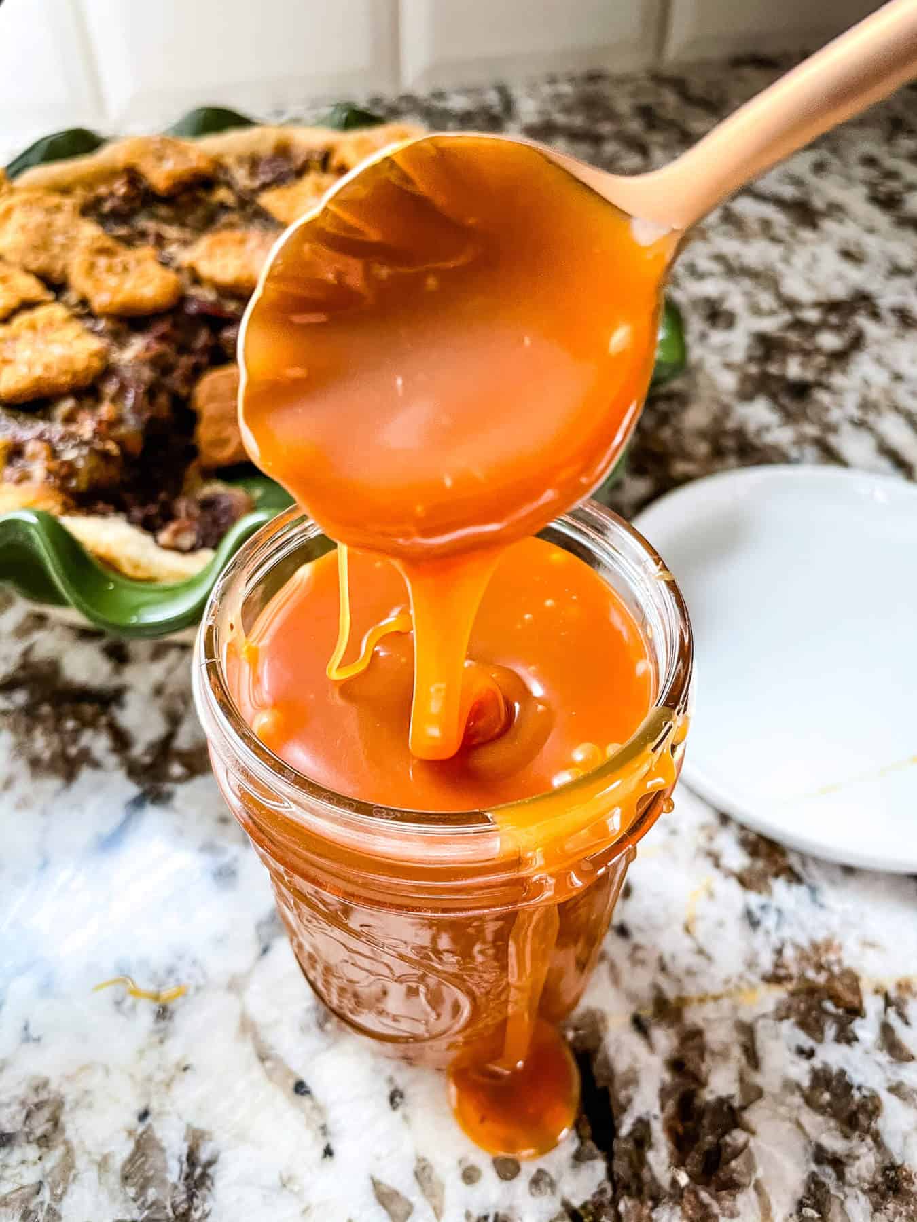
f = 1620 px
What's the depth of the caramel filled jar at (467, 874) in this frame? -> 8.5 inches.
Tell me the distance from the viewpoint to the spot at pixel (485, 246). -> 8.0 inches.
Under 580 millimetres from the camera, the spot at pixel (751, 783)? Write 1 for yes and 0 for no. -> 1
